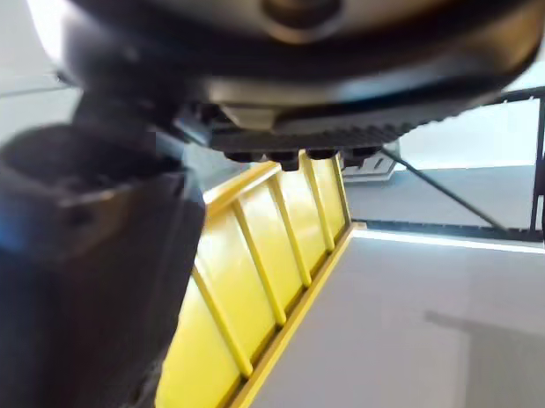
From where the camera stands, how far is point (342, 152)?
0.328 ft

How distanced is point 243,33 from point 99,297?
2.03 inches

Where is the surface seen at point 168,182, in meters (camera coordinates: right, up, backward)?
(-0.021, 0.004, -0.055)

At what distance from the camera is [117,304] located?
0.05 m

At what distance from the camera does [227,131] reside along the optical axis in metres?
0.07

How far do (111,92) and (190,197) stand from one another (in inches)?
1.03

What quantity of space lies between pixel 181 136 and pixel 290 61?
3.1 cm

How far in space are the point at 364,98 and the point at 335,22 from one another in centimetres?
1.7

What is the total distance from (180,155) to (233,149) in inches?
0.82

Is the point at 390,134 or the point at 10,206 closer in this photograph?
the point at 10,206

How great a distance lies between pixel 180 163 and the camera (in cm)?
6.2

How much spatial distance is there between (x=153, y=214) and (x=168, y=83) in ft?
0.08

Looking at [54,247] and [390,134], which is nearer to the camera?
[54,247]

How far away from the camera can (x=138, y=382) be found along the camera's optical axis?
65 millimetres

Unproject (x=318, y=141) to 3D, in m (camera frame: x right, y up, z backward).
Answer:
(0.013, 0.018, -0.076)

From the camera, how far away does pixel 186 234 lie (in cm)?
6.4

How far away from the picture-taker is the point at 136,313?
0.06 metres

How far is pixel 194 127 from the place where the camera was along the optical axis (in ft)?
0.21

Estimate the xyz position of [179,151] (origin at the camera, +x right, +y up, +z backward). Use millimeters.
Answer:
(-22, 12, -63)

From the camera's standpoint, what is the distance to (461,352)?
0.74 metres

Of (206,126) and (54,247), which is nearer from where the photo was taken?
(54,247)
